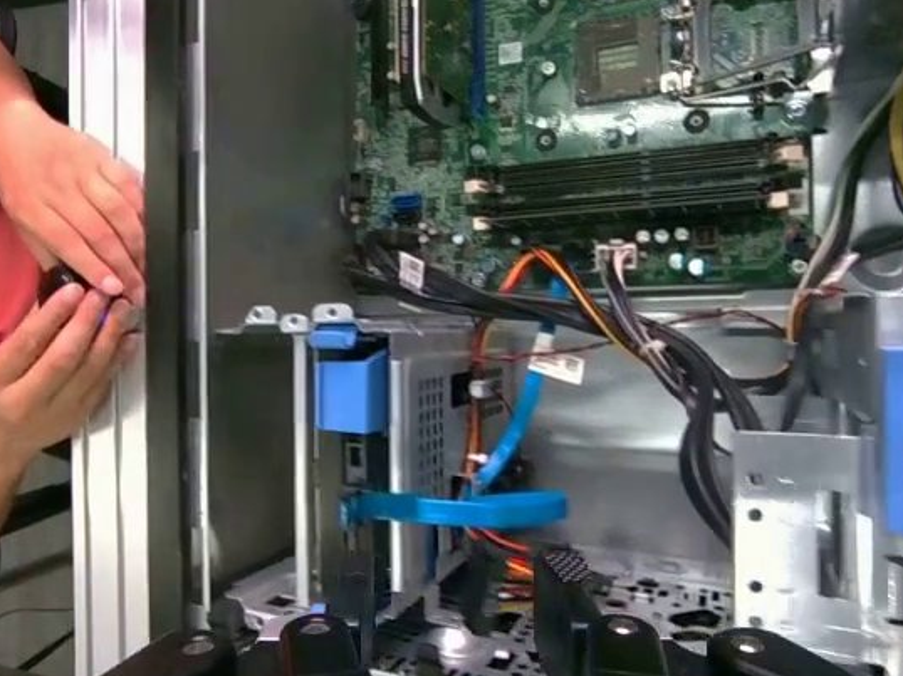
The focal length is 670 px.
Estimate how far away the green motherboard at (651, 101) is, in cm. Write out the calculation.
Physical size ≈ 24.8 cm
Edge pixels: (358, 101), (818, 101)
Size in pixels = 818 - 358 = 460 px
Depth = focal length * physical size / size in pixels = 670 * 24.8 / 460 = 36.1 cm
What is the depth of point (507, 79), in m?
0.369
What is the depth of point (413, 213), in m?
0.387
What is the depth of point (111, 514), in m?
0.537
